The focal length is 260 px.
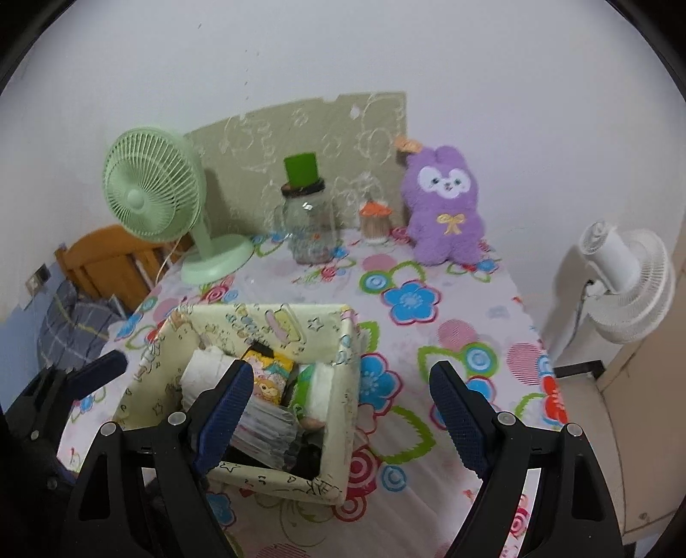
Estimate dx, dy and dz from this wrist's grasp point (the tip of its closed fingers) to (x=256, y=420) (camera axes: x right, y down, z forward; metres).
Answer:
(-0.061, 0.053, 0.036)

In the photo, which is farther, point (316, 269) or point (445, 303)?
point (316, 269)

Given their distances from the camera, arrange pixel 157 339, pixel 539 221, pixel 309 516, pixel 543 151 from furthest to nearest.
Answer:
pixel 539 221
pixel 543 151
pixel 157 339
pixel 309 516

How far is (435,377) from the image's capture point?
0.353 ft

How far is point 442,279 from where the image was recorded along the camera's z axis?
0.392 metres

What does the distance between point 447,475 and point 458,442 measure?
160 millimetres

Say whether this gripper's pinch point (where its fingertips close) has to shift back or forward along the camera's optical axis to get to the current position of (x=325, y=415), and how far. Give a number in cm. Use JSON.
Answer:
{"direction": "forward", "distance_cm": 5.1}

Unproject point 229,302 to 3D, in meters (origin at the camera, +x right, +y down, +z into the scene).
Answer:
(-0.185, 0.013, 0.411)

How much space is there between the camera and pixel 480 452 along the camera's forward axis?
61mm

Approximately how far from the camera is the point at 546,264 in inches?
21.19

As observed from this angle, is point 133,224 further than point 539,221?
No

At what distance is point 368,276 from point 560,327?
757 mm

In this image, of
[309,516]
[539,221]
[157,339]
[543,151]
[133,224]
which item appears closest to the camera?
[309,516]

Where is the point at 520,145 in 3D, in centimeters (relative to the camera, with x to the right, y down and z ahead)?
(36.6, -30.2, 38.1)

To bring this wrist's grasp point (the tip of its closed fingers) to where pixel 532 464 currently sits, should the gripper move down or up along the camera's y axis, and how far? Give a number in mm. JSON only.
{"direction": "down", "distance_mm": 17}

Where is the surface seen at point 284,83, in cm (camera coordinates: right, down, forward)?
(-10.7, -39.9, 37.4)

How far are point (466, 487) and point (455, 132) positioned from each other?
543 mm

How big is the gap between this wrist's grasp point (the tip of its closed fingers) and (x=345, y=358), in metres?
0.059

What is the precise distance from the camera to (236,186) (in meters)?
0.525

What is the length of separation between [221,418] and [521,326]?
1.181 ft

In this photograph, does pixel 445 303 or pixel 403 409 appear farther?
pixel 445 303

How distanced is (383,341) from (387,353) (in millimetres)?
19

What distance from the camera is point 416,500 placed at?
0.169 metres

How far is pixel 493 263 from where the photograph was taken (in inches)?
16.06

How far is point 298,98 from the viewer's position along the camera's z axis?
1.293ft

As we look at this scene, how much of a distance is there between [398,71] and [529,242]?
1.579 feet

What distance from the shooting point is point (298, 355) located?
0.264m
